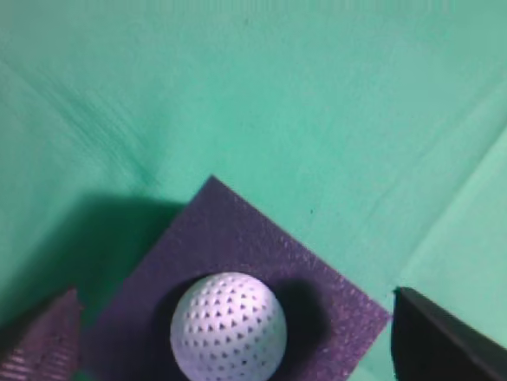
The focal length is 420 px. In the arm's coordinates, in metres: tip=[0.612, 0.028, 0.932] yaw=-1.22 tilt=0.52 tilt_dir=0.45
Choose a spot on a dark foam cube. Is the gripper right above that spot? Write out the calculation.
Dark foam cube: at (321, 278)
Going straight down, the gripper lands at: (235, 272)
Error right in the picture ≈ 0.032 m
Error up in the picture ≈ -0.003 m
Picture right, in the arm's axes = (cos(yaw), sin(yaw)) = (cos(-1.22), sin(-1.22)) = (0.344, -0.939)
Picture up, in the arm's axes = (-sin(yaw), cos(yaw)) = (0.939, 0.344)
Move = error right × picture right + error up × picture up = 0.032 × (0.344, -0.939) + (-0.003) × (0.939, 0.344) = (0.008, -0.031) m
Goal = tip + move = (0.612, 0.028) + (0.008, -0.031) = (0.620, -0.003) m
Length of the move = √(0.008² + (-0.031)²) = 0.032 m
Lined up (within 0.02 m)? 0.032 ≥ 0.02, so no
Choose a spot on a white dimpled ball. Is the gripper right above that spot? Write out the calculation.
White dimpled ball: at (227, 333)
Going straight down, the gripper lands at: (235, 272)
Error right in the picture ≈ -0.001 m
Error up in the picture ≈ -0.019 m
Picture right, in the arm's axes = (cos(yaw), sin(yaw)) = (cos(-1.22), sin(-1.22)) = (0.344, -0.939)
Picture up, in the arm's axes = (-sin(yaw), cos(yaw)) = (0.939, 0.344)
Move = error right × picture right + error up × picture up = -0.001 × (0.344, -0.939) + (-0.019) × (0.939, 0.344) = (-0.018, -0.006) m
Goal = tip + move = (0.612, 0.028) + (-0.018, -0.006) = (0.594, 0.022) m
Length of the move = √((-0.018)² + (-0.006)²) = 0.019 m
Lined up (within 0.02 m)? 0.019 < 0.02, so yes
